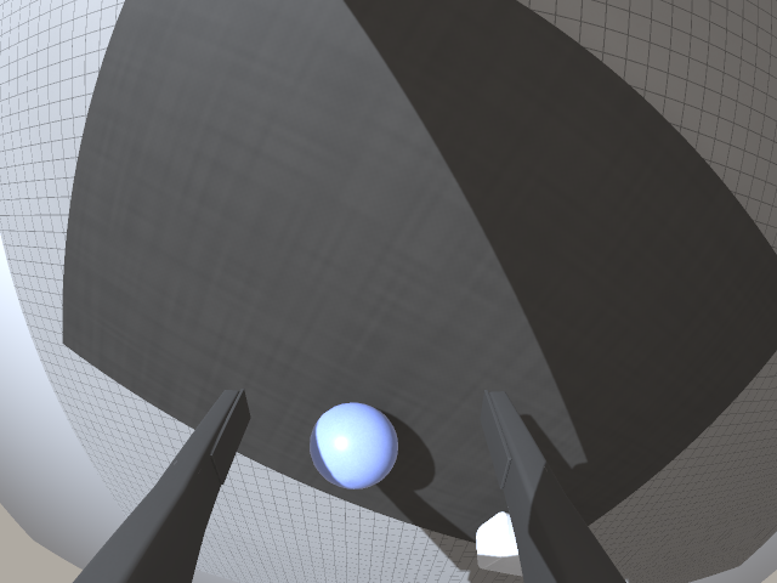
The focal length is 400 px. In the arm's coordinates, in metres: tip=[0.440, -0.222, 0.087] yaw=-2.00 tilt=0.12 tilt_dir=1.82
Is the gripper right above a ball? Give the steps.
Ball: pixel (353, 446)
Going straight down, the gripper lands at: (374, 350)
Offset right in the picture ≈ -0.005 m
Offset up in the picture ≈ -0.025 m
Picture right, in the arm's axes = (cos(yaw), sin(yaw)) = (cos(-2.00), sin(-2.00)) = (-0.416, -0.909)
Picture up, in the arm's axes = (-sin(yaw), cos(yaw)) = (0.909, -0.416)
Move = offset right * picture right + offset up * picture up = -0.005 * (-0.416, -0.909) + (-0.025) * (0.909, -0.416) = (-0.021, 0.015) m
Target = tip + move = (0.440, -0.222) + (-0.021, 0.015) = (0.419, -0.207) m
Length of the move = sqrt((-0.021)^2 + 0.015^2) = 0.026 m
Lined up (within 0.02 m)? 0.026 >= 0.02, so no
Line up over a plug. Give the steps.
Plug: pixel (498, 545)
Going straight down, the gripper lands at: (374, 350)
Offset right in the picture ≈ 0.073 m
Offset up in the picture ≈ -0.127 m
Picture right, in the arm's axes = (cos(yaw), sin(yaw)) = (cos(-2.00), sin(-2.00)) = (-0.416, -0.909)
Picture up, in the arm's axes = (-sin(yaw), cos(yaw)) = (0.909, -0.416)
Move = offset right * picture right + offset up * picture up = 0.073 * (-0.416, -0.909) + (-0.127) * (0.909, -0.416) = (-0.146, -0.014) m
Target = tip + move = (0.440, -0.222) + (-0.146, -0.014) = (0.294, -0.236) m
Length of the move = sqrt((-0.146)^2 + (-0.014)^2) = 0.147 m
Already lined up (within 0.02 m)? 0.147 >= 0.02, so no
